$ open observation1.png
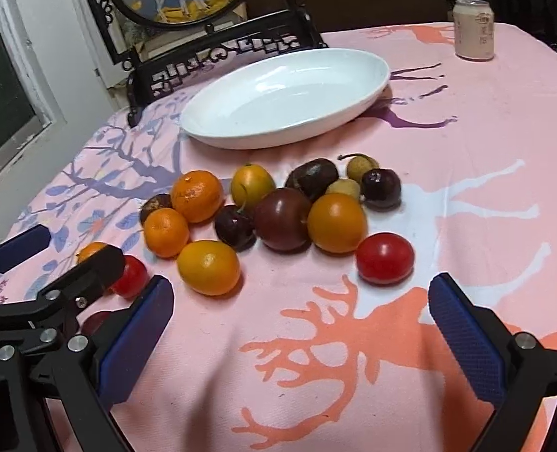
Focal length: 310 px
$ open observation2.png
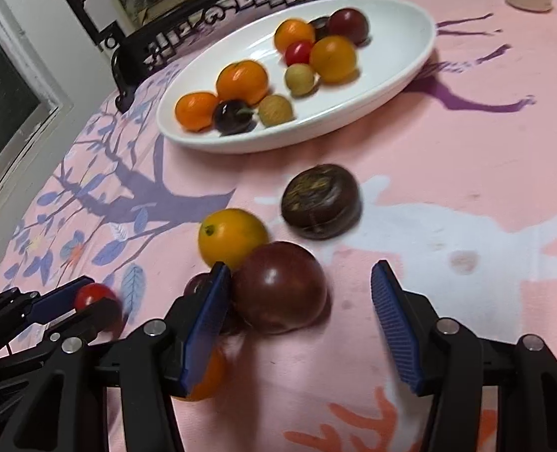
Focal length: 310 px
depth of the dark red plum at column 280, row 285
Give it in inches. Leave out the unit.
4.5
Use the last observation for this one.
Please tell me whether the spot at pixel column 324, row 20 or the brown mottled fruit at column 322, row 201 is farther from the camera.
spot at pixel column 324, row 20
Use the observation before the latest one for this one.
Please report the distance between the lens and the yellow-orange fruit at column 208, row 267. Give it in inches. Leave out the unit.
7.0
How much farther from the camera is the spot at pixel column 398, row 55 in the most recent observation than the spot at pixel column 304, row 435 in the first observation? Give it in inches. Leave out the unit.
3.4
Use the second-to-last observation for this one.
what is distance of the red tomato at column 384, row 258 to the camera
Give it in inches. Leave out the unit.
6.1
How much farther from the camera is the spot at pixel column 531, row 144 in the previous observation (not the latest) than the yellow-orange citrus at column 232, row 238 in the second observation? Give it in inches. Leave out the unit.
2.0
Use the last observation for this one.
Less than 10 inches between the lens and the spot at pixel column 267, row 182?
yes
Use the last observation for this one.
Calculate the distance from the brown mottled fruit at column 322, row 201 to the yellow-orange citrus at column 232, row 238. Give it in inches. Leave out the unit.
1.8
